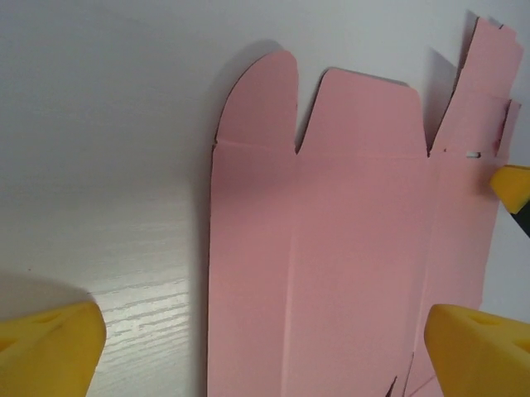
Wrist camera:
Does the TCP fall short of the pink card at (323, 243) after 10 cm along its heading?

No.

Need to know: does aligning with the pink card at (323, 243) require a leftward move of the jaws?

No.

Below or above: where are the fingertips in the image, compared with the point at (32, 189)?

Below.

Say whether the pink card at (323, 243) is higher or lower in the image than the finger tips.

Higher.

